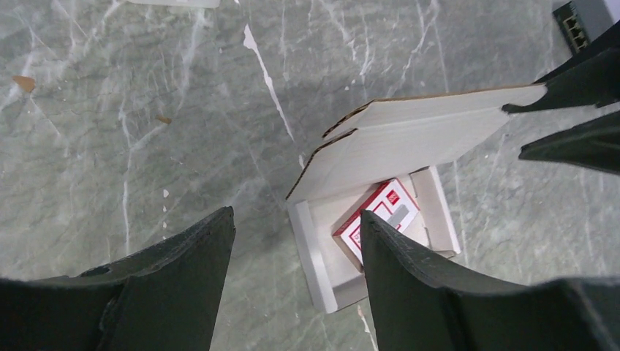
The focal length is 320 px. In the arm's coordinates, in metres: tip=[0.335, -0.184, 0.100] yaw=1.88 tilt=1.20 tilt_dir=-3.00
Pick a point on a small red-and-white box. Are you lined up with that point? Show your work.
Small red-and-white box: pixel (390, 202)
Going straight down, the gripper lands at: (251, 230)
Gap right in the picture ≈ 0.107 m
Gap up in the picture ≈ 0.027 m
Picture right, in the arm's axes = (cos(yaw), sin(yaw)) = (cos(1.88), sin(1.88)) = (-0.304, 0.953)
Picture up, in the arm's axes = (-sin(yaw), cos(yaw)) = (-0.953, -0.304)
Move = gap right × picture right + gap up × picture up = 0.107 × (-0.304, 0.953) + 0.027 × (-0.953, -0.304) = (-0.058, 0.094) m
New position = tip + move = (0.335, -0.184) + (-0.058, 0.094) = (0.277, -0.090) m
Length of the move = √((-0.058)² + 0.094²) = 0.110 m
Lined up (within 0.02 m)? 0.110 ≥ 0.02, so no
